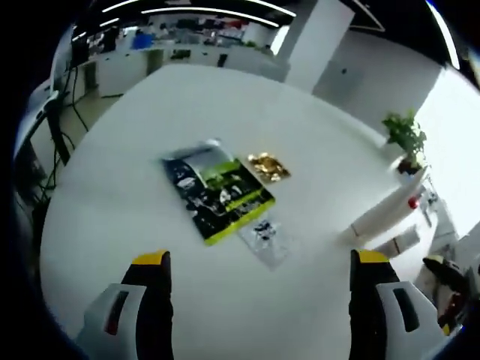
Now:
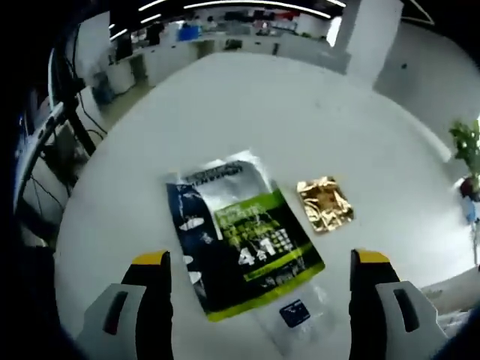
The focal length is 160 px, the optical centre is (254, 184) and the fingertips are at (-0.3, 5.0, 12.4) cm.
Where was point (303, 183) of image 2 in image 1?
[252, 156]
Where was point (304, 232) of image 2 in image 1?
[259, 182]
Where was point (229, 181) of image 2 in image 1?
[205, 155]
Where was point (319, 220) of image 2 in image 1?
[266, 176]
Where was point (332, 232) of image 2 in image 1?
[276, 183]
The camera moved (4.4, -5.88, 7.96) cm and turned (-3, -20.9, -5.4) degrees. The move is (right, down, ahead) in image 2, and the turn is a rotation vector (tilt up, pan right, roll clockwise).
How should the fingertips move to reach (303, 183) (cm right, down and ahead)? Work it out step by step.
In image 1: (252, 156)
Lens distortion: small
Without the rotation = (252, 156) rotated by (3, 20.9, 5.4) degrees = (316, 148)
Parallax in y = 148 - 183 = -35 px
Pixels from centre = 148 - 184 = -36 px
Depth = (focal length × move down - pixels from centre × move ahead) / parallax = (160 × (-5.88) - (-36) × 7.96) / (-35) = (-940.8 - (-286.56)) / (-35) = -654.24 / (-35) = 18.7 cm
Right of the camera ≈ 5.9 cm
Down from the camera ≈ -0.1 cm
Offset = (right, down, depth) - fingertips = (5.9, -0.1, 18.7) - (-0.3, 5.0, 12.4) = (6.2, -5.1, 6.3) cm
Is that point where the fingertips would close? no
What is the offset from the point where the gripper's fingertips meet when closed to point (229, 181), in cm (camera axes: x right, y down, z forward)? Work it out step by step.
In image 1: (205, 155)
Lens distortion: too large to triangulate
Depth ≈ 17.0 cm
Right of the camera = (x - centre x) × depth / focal length = (229 - 254) × 17.0 / 160 = -2.7 cm
Down from the camera = (y - centre y) × depth / focal length = (181 - 184) × 17.0 / 160 = -0.3 cm
Offset = (right, down, depth) - fingertips = (-2.7, -0.3, 17.0) - (-0.3, 5.0, 12.4) = (-2.4, -5.3, 4.6) cm
Is that point where the fingertips would close? no
